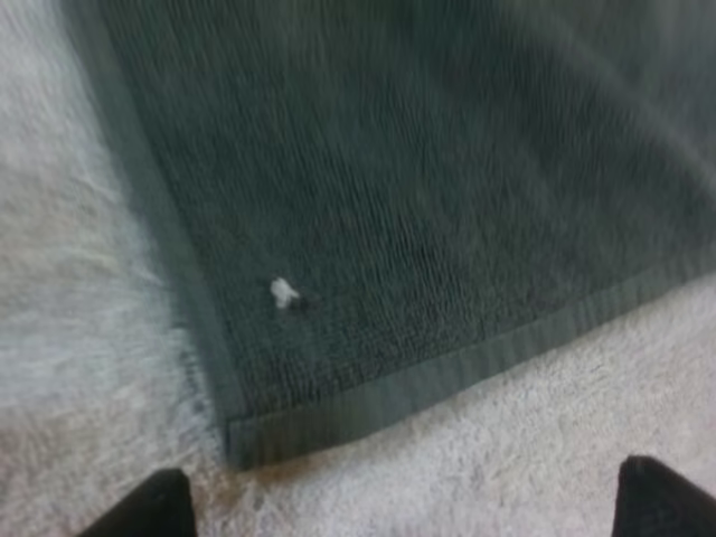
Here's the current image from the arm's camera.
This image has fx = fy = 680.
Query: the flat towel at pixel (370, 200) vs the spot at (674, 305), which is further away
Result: the spot at (674, 305)
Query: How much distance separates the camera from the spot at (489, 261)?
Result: ~8.1 inches
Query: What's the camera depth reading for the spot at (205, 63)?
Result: ~6.7 inches
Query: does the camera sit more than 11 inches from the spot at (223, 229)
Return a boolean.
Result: false
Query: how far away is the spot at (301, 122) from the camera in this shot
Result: ~7.2 inches
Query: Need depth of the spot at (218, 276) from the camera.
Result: ~6.5 inches
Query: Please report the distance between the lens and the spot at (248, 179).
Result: ~6.8 inches
